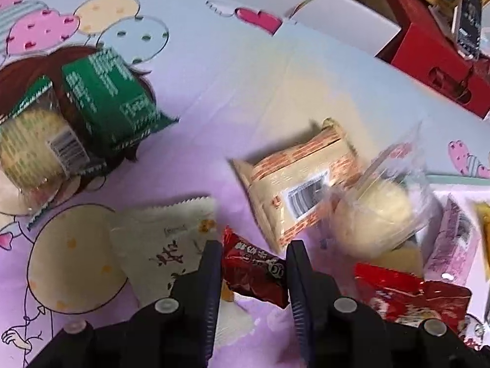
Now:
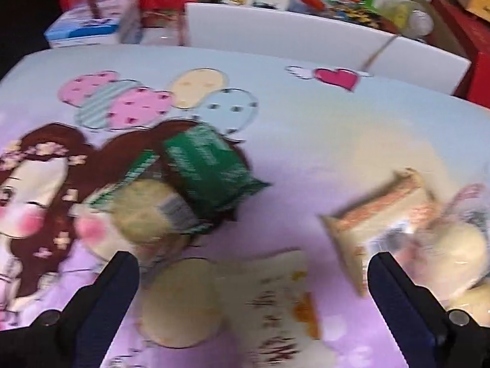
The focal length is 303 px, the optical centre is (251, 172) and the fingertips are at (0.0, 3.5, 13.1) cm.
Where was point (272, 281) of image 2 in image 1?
[177, 232]
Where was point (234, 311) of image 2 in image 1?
[133, 268]
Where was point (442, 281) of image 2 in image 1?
[364, 241]
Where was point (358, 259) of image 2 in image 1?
[274, 211]
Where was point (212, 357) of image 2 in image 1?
[112, 323]
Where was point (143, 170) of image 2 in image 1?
[34, 100]
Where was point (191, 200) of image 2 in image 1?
[86, 135]
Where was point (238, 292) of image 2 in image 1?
[138, 245]
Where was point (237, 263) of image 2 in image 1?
[136, 211]
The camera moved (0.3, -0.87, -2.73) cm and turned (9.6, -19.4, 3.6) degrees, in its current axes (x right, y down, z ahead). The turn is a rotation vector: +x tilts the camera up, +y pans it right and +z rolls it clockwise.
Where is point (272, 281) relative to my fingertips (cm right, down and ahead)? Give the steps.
Same point in image 1: (177, 232)
Lens distortion: too large to triangulate
Estimated depth ≈ 18.4 cm
Right of the camera ≈ 1.4 cm
Down from the camera ≈ 6.9 cm
Offset = (right, down, depth) − fingertips = (1.4, 6.9, 18.4) − (0.0, 3.5, 13.1) = (1.4, 3.4, 5.3) cm
Would the fingertips close on that exact spot? no
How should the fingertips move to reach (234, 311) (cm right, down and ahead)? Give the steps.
Same point in image 1: (133, 268)
Lens distortion: too large to triangulate
Estimated depth ≈ 17.3 cm
Right of the camera ≈ -1.1 cm
Down from the camera ≈ 8.5 cm
Offset = (right, down, depth) − fingertips = (-1.1, 8.5, 17.3) − (0.0, 3.5, 13.1) = (-1.1, 5.0, 4.2) cm
Would the fingertips close on that exact spot? no
